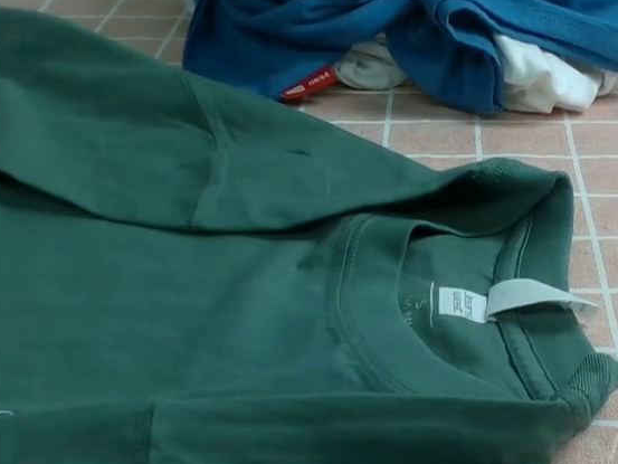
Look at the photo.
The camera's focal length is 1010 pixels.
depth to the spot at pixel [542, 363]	35.2 centimeters.
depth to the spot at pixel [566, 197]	42.5 centimeters.
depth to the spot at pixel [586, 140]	49.7 centimeters.
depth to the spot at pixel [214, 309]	39.8 centimeters.
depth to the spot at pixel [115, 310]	40.1 centimeters.
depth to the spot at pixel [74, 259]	43.3 centimeters.
